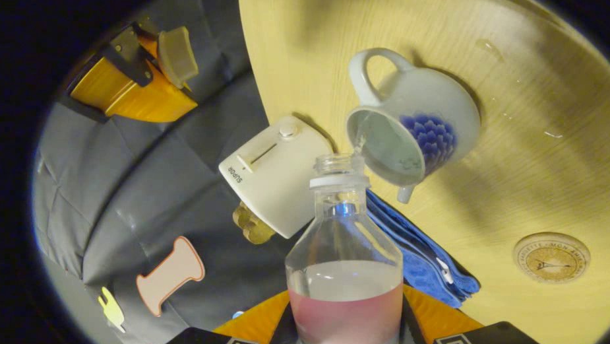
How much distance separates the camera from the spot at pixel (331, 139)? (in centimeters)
I'd say 34.3 cm.
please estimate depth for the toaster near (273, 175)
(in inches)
Roughly 11.0 in from the viewpoint.
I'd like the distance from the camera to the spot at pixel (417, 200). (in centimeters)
The spot at pixel (417, 200) sits about 26.6 cm away.
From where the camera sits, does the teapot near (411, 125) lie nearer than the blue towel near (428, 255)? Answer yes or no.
yes
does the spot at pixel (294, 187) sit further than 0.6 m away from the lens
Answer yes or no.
no
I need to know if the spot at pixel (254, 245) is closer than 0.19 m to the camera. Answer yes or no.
no
